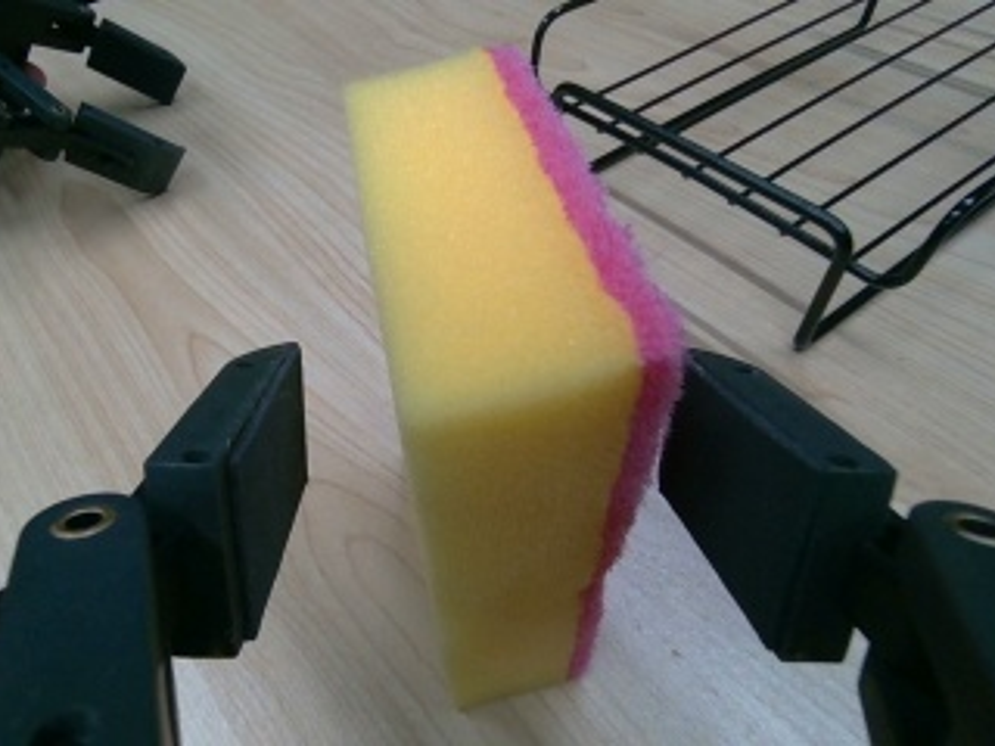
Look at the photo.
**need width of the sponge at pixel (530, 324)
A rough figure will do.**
That'd be about 3 centimeters.

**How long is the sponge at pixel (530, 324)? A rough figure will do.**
Roughly 11 centimeters.

